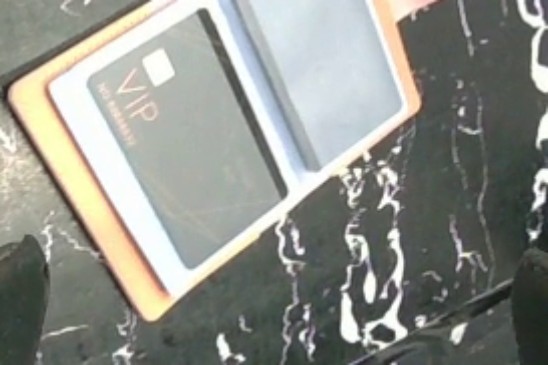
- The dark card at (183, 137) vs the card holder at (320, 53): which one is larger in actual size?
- The card holder.
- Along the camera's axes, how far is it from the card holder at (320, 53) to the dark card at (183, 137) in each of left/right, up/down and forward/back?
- 51 millimetres to the left, then 34 millimetres down, then 28 millimetres back.
